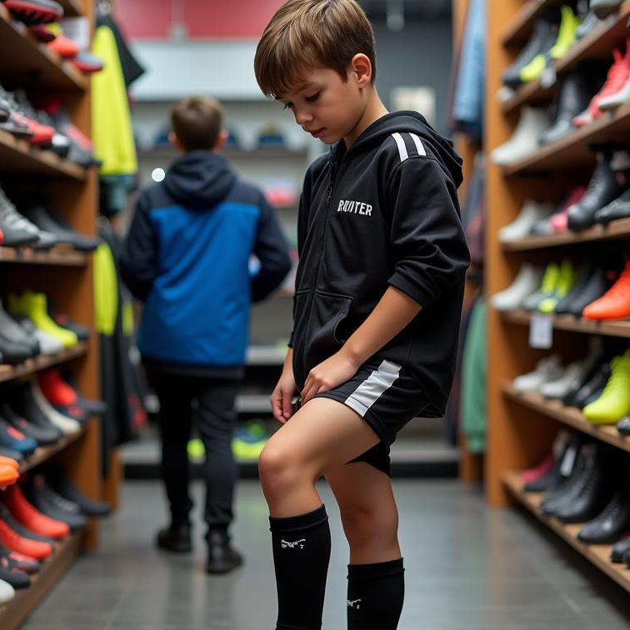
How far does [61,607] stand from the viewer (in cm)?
318

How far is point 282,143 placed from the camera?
7.15 meters

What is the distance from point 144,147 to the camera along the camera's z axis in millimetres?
6976

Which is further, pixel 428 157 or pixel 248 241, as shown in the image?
pixel 248 241

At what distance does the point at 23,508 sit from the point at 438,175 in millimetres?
1859

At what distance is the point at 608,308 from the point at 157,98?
16.1ft

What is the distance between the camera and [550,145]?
397 cm

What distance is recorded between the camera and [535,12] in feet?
14.5

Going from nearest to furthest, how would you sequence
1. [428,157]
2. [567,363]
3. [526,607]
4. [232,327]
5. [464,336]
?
[428,157]
[526,607]
[232,327]
[567,363]
[464,336]

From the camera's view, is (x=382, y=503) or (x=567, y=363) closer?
(x=382, y=503)

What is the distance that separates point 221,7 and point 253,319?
144 inches

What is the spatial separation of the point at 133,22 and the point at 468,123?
17.1 ft

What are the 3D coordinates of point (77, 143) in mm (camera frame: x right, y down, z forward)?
(-858, -617, 3849)

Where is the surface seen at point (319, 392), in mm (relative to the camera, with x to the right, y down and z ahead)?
(9, 147, 2009)

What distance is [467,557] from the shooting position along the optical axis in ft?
12.6

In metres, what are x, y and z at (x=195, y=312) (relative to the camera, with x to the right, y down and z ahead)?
(-0.42, -0.01, 3.73)

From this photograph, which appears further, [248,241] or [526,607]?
[248,241]

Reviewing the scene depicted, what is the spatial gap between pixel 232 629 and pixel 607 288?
66.1 inches

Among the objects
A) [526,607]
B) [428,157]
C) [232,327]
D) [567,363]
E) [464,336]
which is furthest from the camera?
[464,336]

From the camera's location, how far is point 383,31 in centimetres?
1061

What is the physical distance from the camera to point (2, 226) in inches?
116

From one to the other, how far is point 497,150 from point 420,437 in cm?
239

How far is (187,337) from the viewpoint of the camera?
12.2 ft
